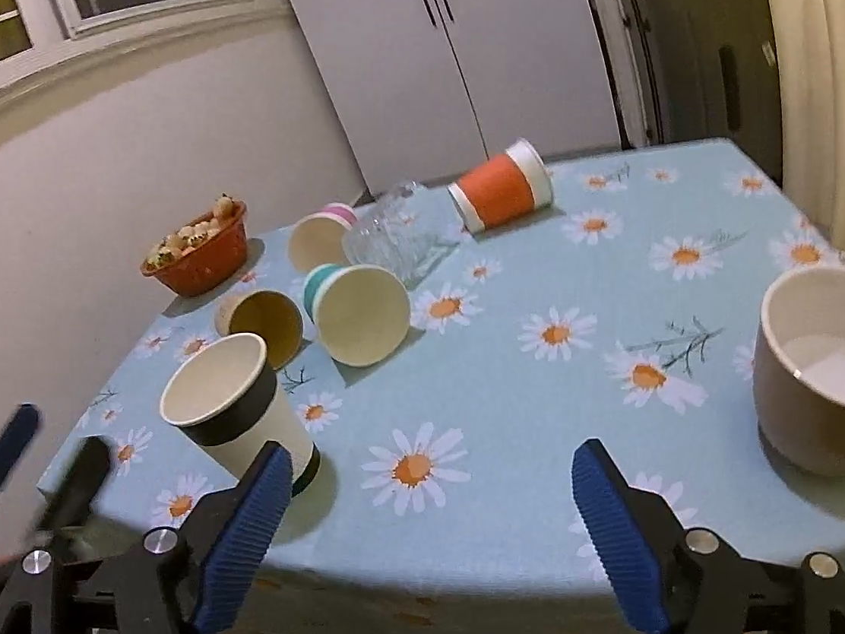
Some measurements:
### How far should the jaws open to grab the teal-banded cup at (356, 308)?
78mm

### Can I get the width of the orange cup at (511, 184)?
64mm

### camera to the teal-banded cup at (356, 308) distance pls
338mm

